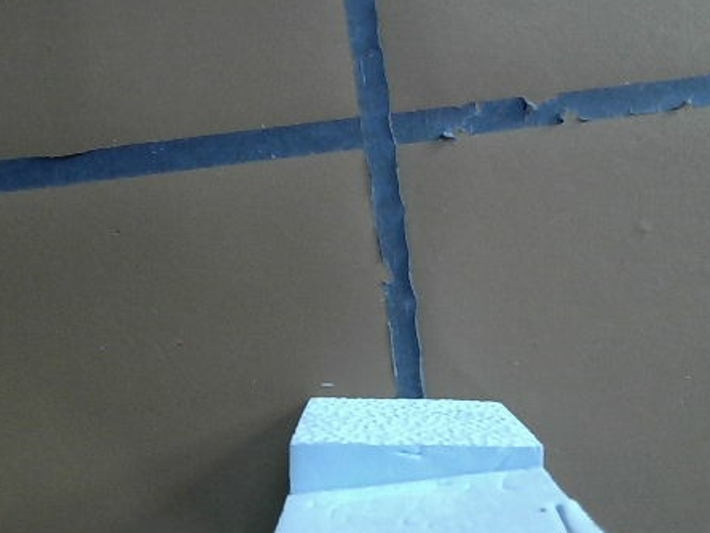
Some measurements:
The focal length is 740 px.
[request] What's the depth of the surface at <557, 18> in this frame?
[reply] 23.2 cm
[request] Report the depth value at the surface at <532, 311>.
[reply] 23.1 cm
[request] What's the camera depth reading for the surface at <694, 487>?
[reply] 23.1 cm
